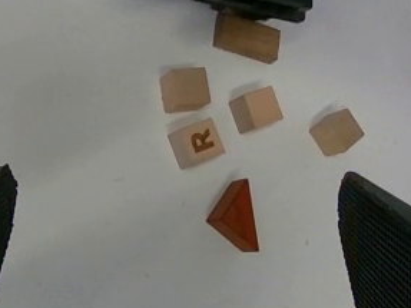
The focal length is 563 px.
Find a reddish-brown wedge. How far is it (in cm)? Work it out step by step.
Pixel: (237, 215)
Edge pixels: (225, 188), (235, 247)
Size in pixels = sqrt((235 - 225)**2 + (247 - 188)**2) = 60 px
Actual size ~ 4.7 cm
Depth = focal length * actual size / size in pixels = 563 * 4.7 / 60 = 44.1 cm
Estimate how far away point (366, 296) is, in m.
0.123
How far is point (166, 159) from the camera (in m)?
0.457
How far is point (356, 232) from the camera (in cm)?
12.9
